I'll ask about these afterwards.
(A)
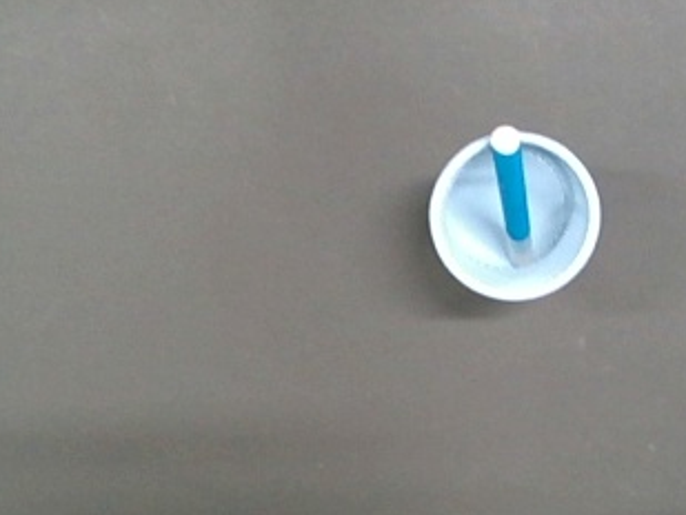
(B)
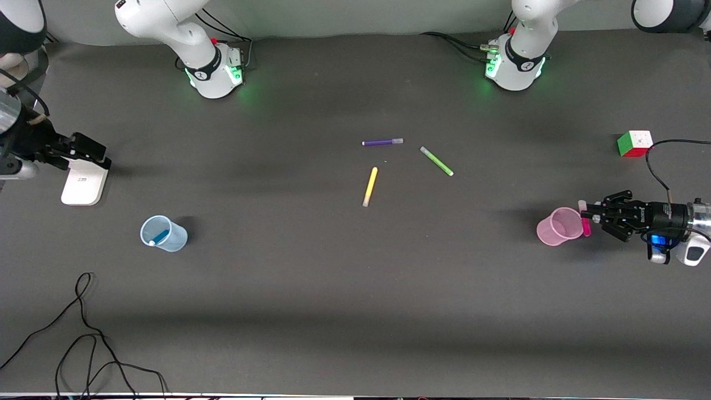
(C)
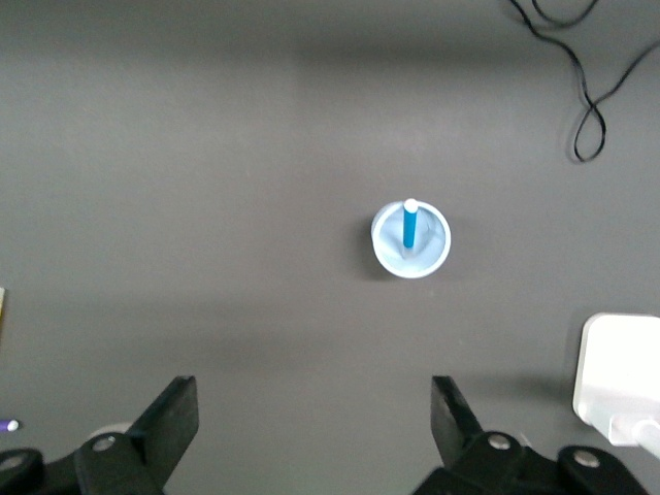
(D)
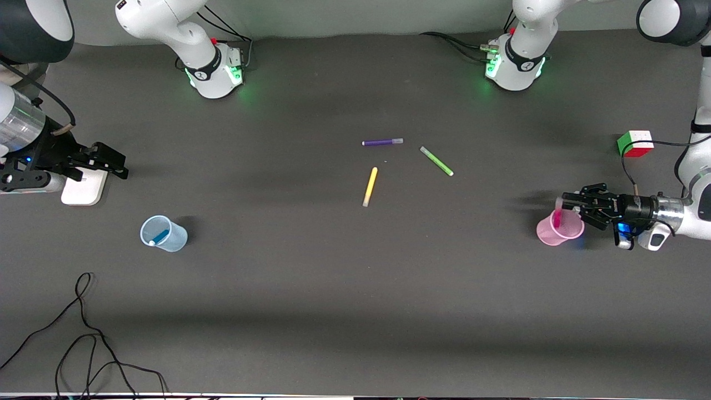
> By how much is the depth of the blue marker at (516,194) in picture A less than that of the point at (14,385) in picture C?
13.2 centimetres
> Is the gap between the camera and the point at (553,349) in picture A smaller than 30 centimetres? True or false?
false
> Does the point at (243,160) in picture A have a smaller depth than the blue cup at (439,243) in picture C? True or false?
false
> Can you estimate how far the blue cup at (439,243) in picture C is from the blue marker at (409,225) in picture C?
about 4.8 centimetres
